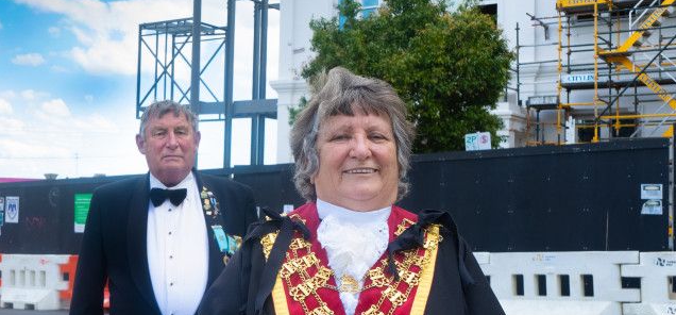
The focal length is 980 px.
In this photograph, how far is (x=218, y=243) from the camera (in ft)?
14.2

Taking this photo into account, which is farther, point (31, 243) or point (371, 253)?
point (31, 243)

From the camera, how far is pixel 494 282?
13.7 m

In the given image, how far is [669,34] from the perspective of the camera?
26555 mm

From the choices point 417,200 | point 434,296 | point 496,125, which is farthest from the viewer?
point 496,125

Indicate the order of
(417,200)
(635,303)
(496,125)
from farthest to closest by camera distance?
(496,125) → (417,200) → (635,303)

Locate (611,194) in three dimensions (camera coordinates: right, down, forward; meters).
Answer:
(3.76, 0.50, 13.46)

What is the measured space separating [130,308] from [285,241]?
1.43 m

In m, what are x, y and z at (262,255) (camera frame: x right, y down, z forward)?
(-0.23, 0.30, 2.95)

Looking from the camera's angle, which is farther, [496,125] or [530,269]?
[496,125]

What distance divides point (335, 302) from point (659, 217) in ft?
36.1

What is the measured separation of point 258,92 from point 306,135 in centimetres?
3550

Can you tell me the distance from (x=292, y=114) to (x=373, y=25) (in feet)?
15.2

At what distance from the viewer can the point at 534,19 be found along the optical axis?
2800 cm

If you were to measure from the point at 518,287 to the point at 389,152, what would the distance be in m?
11.2

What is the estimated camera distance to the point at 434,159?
15.7 metres

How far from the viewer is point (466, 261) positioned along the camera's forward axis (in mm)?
2963

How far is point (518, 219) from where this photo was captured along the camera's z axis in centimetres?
1436

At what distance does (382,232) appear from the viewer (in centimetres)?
301

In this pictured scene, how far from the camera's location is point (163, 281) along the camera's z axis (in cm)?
422

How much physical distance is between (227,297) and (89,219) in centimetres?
165

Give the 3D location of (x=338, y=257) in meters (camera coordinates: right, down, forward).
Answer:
(0.00, 0.30, 2.96)

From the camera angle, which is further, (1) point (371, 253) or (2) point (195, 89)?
(2) point (195, 89)
